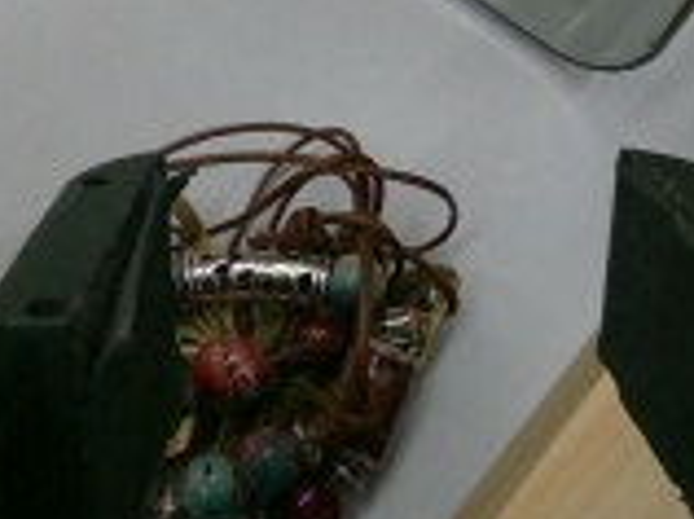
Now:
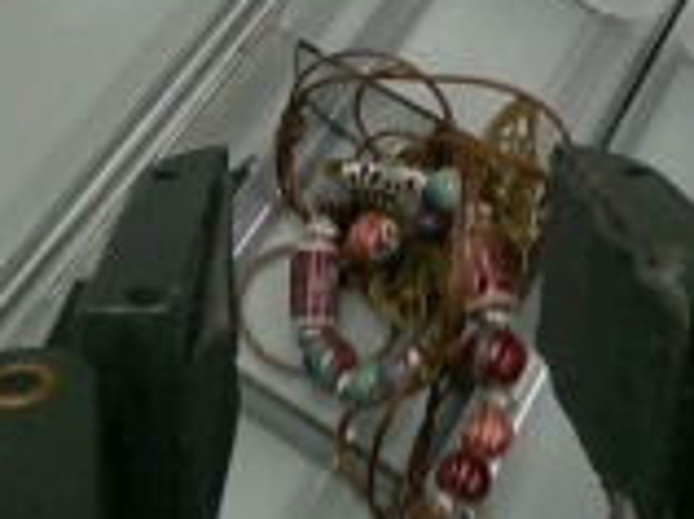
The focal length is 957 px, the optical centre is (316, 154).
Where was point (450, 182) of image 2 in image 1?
moved
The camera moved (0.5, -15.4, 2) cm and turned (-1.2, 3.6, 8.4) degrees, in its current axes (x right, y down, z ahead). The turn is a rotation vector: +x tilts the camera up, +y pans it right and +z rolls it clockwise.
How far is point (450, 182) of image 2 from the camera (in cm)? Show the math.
Same point in image 1: it moved, so can't triangulate
Depth ≈ 16.7 cm
